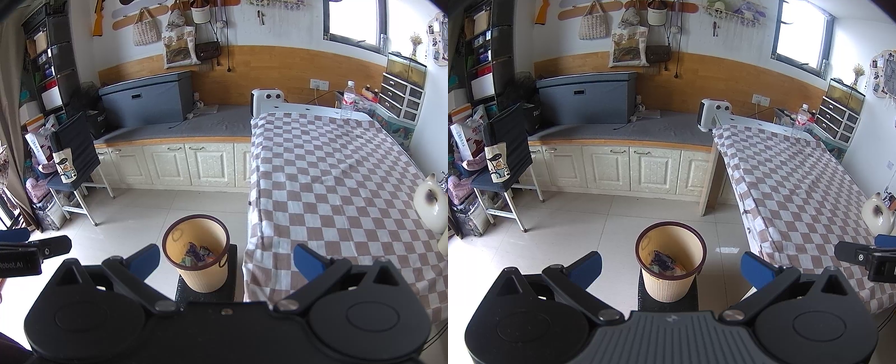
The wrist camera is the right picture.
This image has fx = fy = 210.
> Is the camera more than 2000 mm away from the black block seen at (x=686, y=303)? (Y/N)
N
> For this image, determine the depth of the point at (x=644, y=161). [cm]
143.4 cm or so.
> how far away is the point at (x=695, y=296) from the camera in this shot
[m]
The depth is 0.797 m.
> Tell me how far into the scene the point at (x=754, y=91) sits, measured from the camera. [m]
Close to 1.638 m.
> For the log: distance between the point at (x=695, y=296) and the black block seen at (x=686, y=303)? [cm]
I'd say 5.6 cm.
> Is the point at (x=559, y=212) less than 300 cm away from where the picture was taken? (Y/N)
Y
